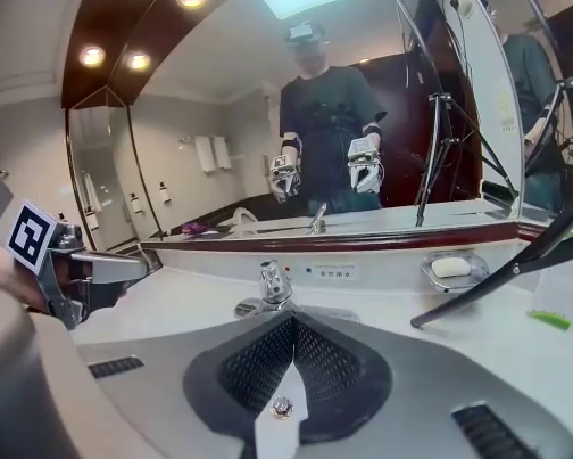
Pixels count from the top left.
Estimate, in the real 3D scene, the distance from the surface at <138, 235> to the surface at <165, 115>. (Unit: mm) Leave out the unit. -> 1095
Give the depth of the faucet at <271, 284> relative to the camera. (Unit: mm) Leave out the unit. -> 274
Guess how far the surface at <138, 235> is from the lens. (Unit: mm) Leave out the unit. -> 1105
